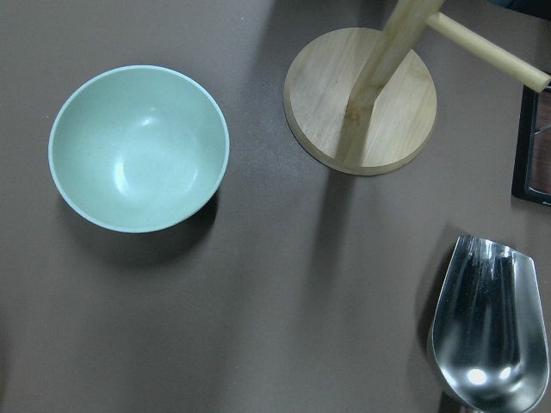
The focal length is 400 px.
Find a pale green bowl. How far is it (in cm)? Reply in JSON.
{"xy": [139, 150], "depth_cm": 35.1}
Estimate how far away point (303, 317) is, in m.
0.341
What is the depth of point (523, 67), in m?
0.216
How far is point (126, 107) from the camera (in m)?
0.337
